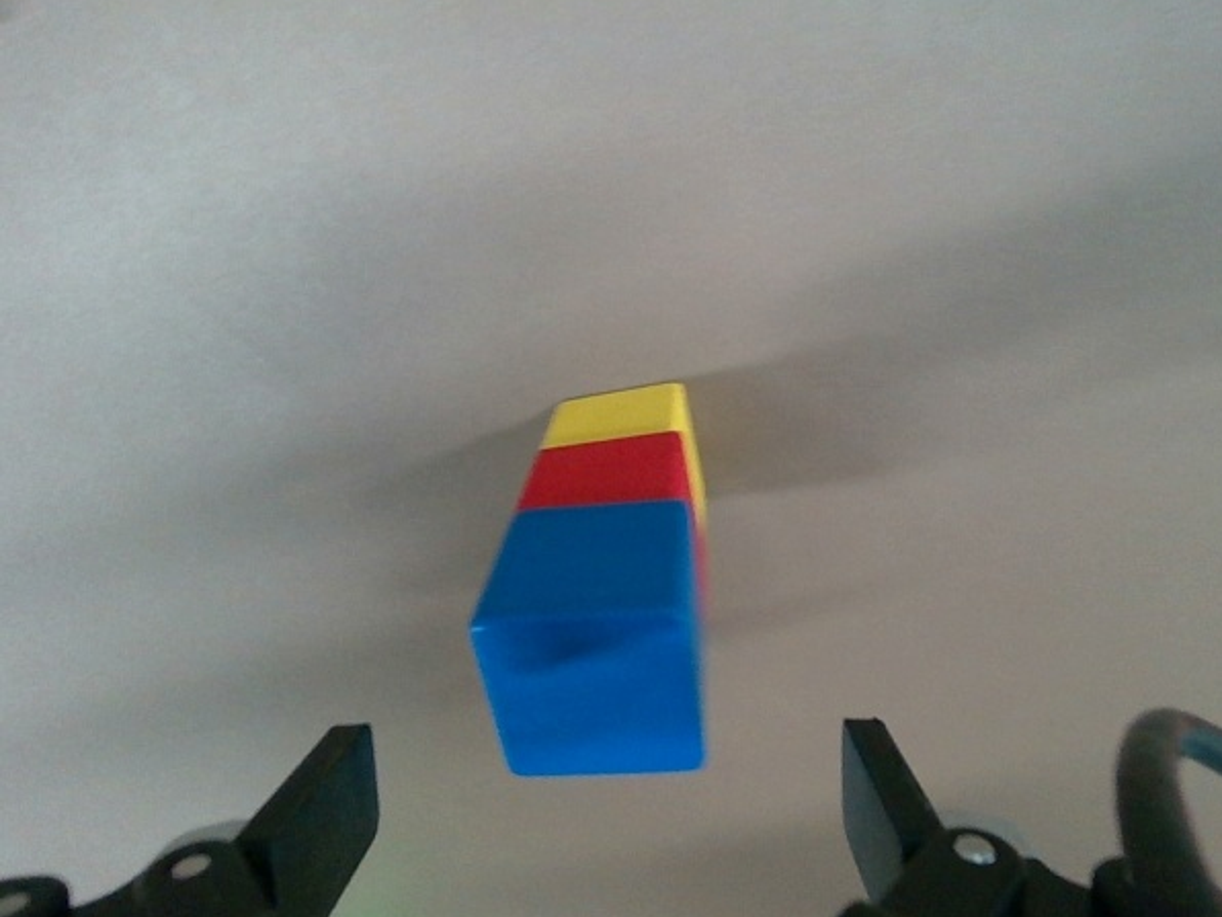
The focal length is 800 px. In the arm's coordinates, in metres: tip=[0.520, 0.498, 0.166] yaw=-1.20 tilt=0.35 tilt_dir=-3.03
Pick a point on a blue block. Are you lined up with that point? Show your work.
Blue block: pixel (585, 616)
Where the gripper would land: (618, 681)
Offset right in the image ≈ -0.008 m
Offset up in the image ≈ 0.016 m
Image right, in the arm's axes = (cos(yaw), sin(yaw)) = (cos(-1.20), sin(-1.20)) = (0.362, -0.932)
Image up, in the arm's axes = (-sin(yaw), cos(yaw)) = (0.932, 0.362)
Move = offset right * image right + offset up * image up = -0.008 * (0.362, -0.932) + 0.016 * (0.932, 0.362) = (0.012, 0.013) m
Target = tip + move = (0.520, 0.498) + (0.012, 0.013) = (0.532, 0.511) m
Length of the move = sqrt(0.012^2 + 0.013^2) = 0.018 m
Lined up (within 0.02 m)? 0.018 < 0.02, so yes
